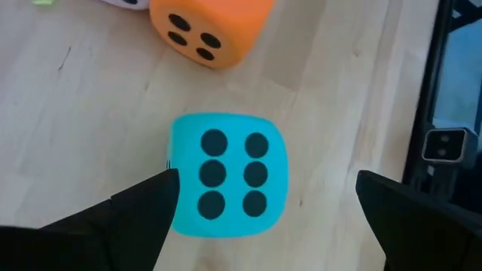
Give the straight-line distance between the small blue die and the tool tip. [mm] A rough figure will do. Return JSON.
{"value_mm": 67}
